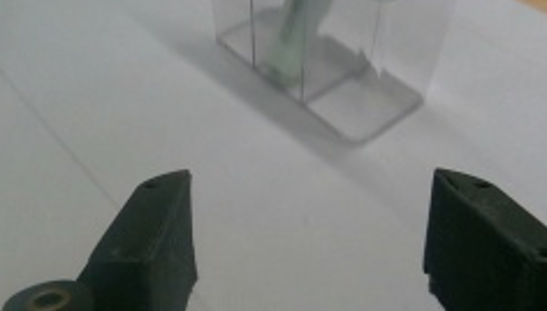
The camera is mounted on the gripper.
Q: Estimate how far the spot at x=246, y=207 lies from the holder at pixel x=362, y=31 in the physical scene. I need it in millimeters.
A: 95 millimeters.
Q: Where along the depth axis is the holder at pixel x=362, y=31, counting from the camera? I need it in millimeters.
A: 215 millimeters.
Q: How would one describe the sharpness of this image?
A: Soft and somewhat blurry
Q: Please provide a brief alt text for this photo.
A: Clear container on a white surface beyond two dark gripper fingers
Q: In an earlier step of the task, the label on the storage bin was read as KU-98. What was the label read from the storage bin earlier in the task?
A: KU-98
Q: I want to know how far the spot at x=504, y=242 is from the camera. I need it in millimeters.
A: 75 millimeters.
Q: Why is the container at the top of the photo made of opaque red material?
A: The container is not opaque red; it is clear and transparent.
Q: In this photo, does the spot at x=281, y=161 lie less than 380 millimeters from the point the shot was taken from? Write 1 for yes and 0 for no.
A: 1
